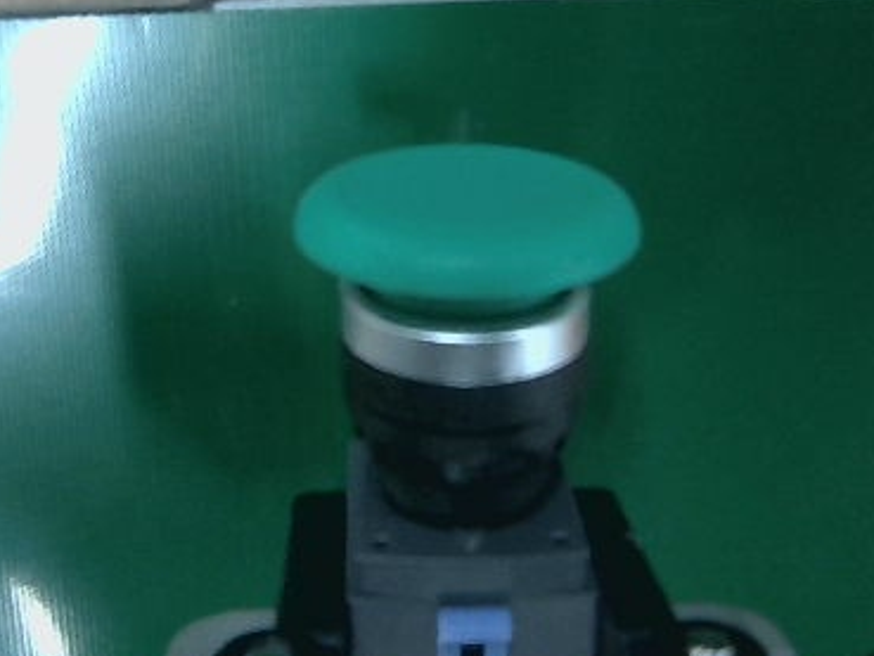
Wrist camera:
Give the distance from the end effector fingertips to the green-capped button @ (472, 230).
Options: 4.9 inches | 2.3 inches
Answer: 2.3 inches
